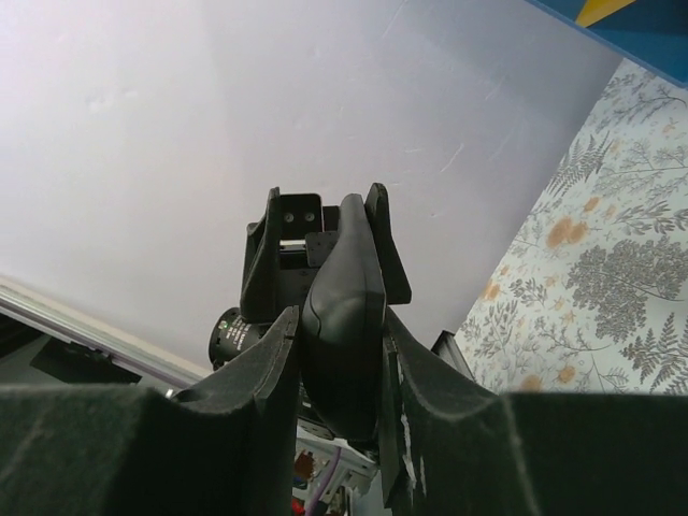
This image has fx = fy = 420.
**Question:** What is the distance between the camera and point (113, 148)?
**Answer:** 69.9 centimetres.

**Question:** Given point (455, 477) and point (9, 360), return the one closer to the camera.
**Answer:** Point (455, 477).

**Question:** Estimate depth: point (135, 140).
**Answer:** 69.4 centimetres.

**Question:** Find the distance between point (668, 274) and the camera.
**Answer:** 35.1 centimetres.

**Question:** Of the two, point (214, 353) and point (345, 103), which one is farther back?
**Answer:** Point (345, 103).

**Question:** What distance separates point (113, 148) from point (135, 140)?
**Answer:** 4.3 centimetres.

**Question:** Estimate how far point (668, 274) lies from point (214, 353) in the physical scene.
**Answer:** 38.8 centimetres.

